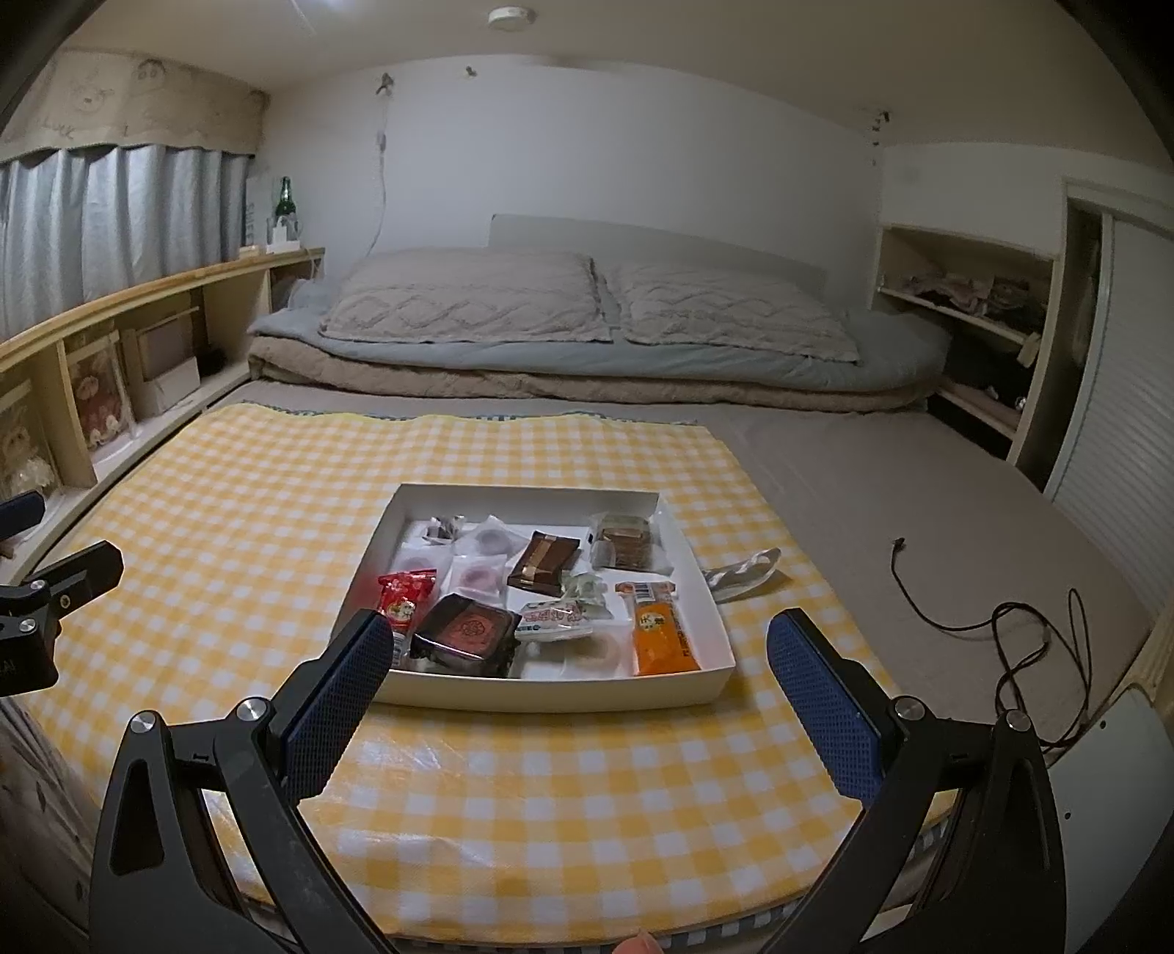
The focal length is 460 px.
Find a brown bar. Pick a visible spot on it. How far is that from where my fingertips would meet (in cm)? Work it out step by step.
Where the fingertips would meet: at (580, 609), depth ~ 12.9 cm
Brown bar: at (547, 562), depth ~ 46.0 cm
Ahead = object depth - fingertip depth = 46.0 - 12.9 = 33.1 cm
Right of the fingertips ~ -3.0 cm
Down from the fingertips ~ 4.3 cm
Total distance = sqrt(ahead**2 + right**2 + down**2) = sqrt(33.1**2 + (-3.0)**2 + 4.3**2) = 33.5 cm
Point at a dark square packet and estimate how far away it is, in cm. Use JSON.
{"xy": [467, 632], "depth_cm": 34.2}
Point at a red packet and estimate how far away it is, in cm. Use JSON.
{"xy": [400, 595], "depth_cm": 37.5}
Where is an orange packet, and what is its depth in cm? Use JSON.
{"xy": [661, 635], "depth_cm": 35.9}
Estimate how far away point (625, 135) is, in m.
1.09
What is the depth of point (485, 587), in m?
0.42
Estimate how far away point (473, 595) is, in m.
0.41
